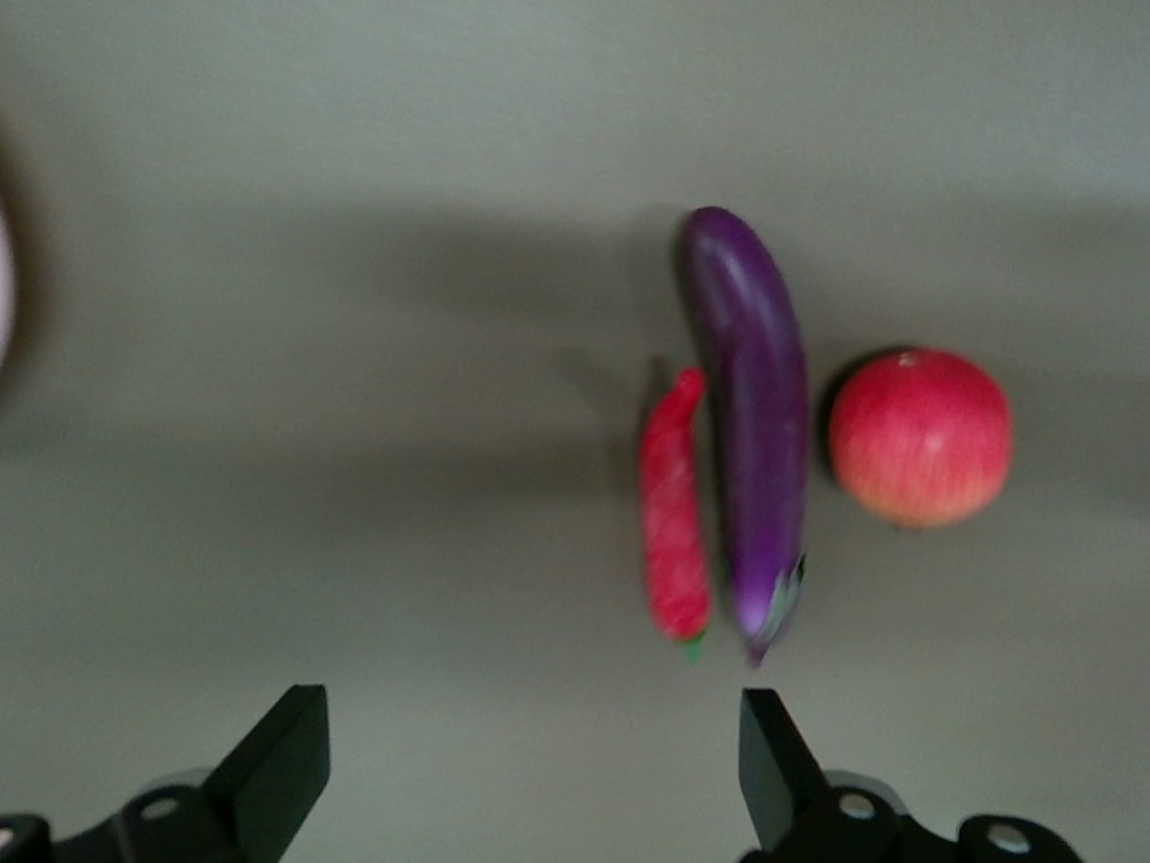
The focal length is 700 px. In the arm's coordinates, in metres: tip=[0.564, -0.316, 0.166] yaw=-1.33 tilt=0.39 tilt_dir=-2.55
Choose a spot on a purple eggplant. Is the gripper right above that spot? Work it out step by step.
Purple eggplant: at (744, 319)
Where the gripper would land: (502, 406)
Gap right in the image: about 0.102 m
Gap up in the image: about 0.044 m
Image right, in the arm's axes = (cos(yaw), sin(yaw)) = (cos(-1.33), sin(-1.33)) = (0.238, -0.971)
Image up, in the arm's axes = (-sin(yaw), cos(yaw)) = (0.971, 0.238)
Move = gap right * image right + gap up * image up = 0.102 * (0.238, -0.971) + 0.044 * (0.971, 0.238) = (0.067, -0.089) m
Goal = tip + move = (0.564, -0.316) + (0.067, -0.089) = (0.631, -0.405) m
Distance to move = sqrt(0.067^2 + (-0.089)^2) = 0.111 m
Lined up (within 0.02 m)? 0.111 >= 0.02, so no
